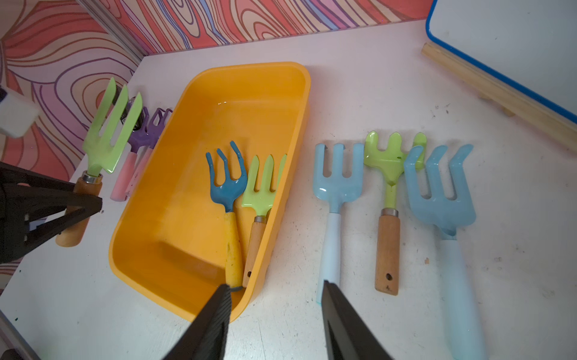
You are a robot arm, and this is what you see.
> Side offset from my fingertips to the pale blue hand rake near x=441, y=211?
0.185 meters right
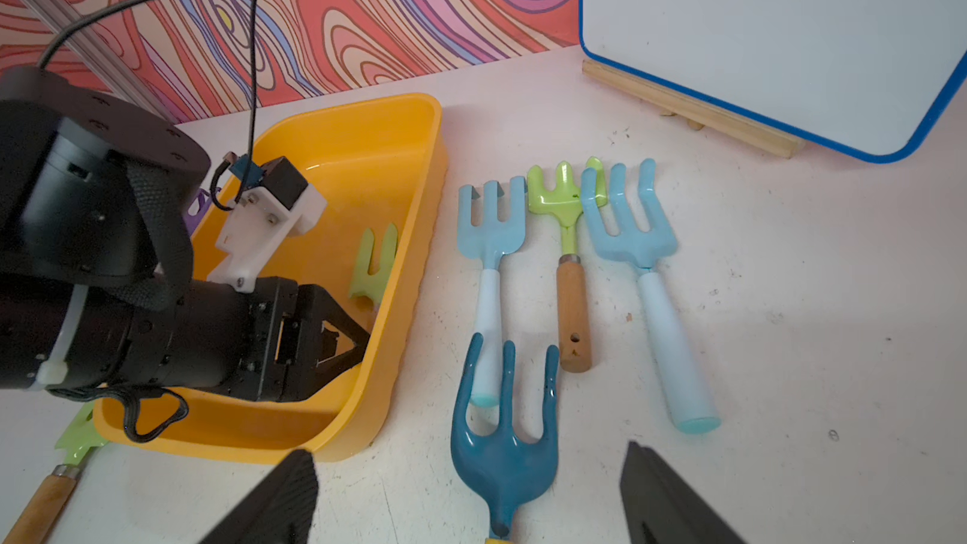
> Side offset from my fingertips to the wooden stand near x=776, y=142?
0.231 meters right
